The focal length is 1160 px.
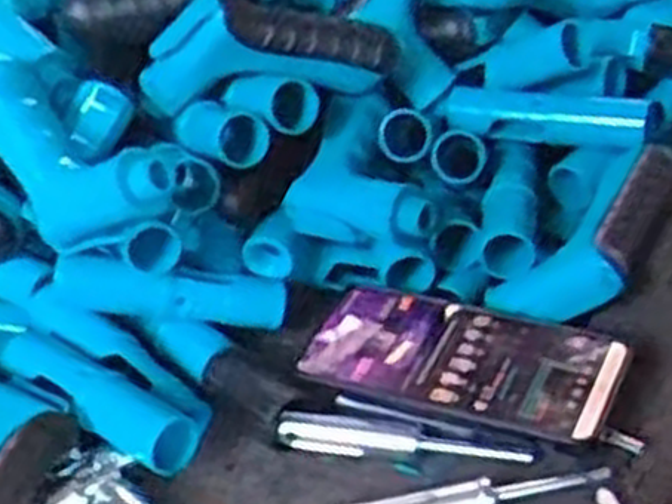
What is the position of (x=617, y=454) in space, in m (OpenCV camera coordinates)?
(0.135, 0.097, 0.540)

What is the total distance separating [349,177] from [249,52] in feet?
0.293

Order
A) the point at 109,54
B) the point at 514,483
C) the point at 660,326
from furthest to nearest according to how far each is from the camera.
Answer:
the point at 109,54, the point at 660,326, the point at 514,483

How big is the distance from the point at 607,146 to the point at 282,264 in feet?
0.673

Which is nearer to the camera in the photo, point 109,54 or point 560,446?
point 560,446

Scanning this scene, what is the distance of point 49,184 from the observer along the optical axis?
1.994 feet

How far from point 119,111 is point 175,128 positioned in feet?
0.139

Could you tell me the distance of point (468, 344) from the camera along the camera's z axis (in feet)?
1.938

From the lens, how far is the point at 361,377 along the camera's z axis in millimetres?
591

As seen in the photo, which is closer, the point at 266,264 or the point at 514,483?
the point at 514,483

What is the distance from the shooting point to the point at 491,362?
0.577 m

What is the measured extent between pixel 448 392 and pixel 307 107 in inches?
7.44

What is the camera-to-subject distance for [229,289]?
0.660 meters

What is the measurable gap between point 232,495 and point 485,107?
29.3 centimetres

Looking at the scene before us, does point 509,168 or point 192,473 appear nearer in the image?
point 192,473

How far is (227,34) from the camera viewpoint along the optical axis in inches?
25.95

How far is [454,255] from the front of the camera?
659 mm

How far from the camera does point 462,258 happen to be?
65.5cm

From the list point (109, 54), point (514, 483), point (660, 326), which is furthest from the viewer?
point (109, 54)

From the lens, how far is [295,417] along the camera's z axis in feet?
1.909

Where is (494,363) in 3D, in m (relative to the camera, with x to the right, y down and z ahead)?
(0.080, 0.056, 0.577)

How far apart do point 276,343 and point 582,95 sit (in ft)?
0.774

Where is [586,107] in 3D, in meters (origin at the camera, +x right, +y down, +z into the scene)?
(0.148, -0.086, 0.685)
